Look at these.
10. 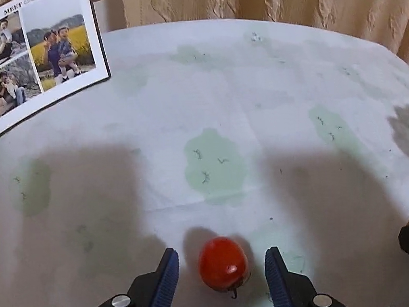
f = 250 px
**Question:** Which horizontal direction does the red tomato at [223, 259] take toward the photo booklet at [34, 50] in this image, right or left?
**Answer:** Left.

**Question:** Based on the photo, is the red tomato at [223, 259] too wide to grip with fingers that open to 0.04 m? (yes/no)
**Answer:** No.

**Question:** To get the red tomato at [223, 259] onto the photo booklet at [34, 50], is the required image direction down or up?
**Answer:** Up.

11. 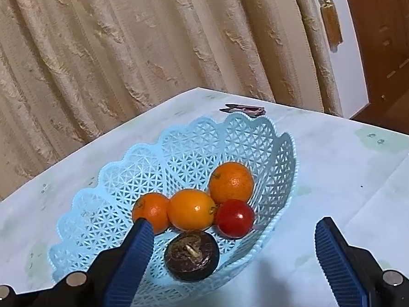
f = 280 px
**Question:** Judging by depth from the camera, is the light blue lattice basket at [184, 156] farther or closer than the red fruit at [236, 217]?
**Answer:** Farther.

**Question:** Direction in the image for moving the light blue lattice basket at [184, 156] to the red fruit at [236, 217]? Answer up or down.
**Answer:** Down.

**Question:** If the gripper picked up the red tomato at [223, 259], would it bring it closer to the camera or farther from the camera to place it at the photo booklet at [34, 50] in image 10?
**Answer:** Farther.

